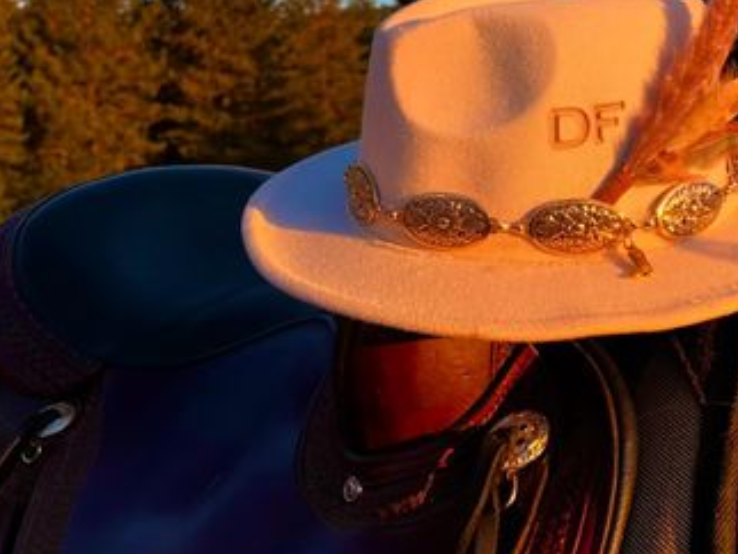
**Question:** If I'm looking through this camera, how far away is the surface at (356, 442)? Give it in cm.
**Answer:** 90.6

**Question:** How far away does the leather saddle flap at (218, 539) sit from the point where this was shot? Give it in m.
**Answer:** 0.937

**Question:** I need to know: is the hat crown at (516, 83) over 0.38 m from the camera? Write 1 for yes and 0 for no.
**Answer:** 1

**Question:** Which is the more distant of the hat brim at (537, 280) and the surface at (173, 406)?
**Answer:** surface at (173, 406)

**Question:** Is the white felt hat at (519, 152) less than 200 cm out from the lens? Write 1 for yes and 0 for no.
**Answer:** 1

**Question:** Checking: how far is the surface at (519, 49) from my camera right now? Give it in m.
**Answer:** 0.837

